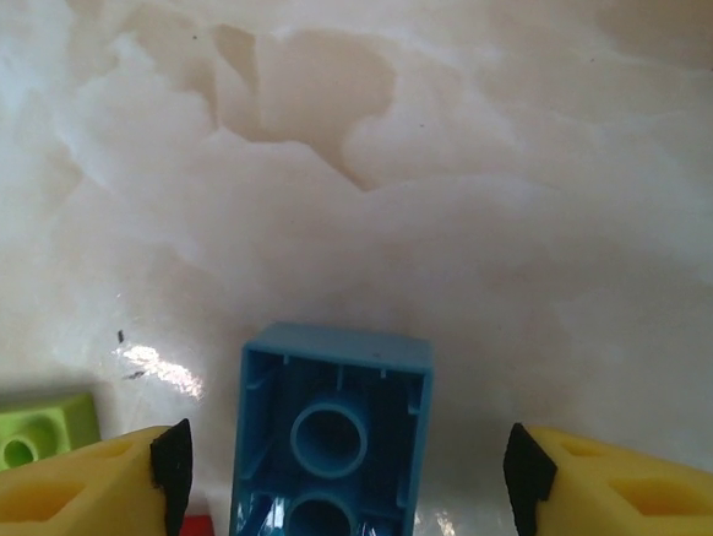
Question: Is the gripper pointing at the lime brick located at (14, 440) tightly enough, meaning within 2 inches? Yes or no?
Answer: no

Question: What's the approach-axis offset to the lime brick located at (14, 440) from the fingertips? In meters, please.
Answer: Something like 0.007 meters.

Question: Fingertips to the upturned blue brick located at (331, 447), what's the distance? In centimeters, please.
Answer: Approximately 0.8 centimeters.

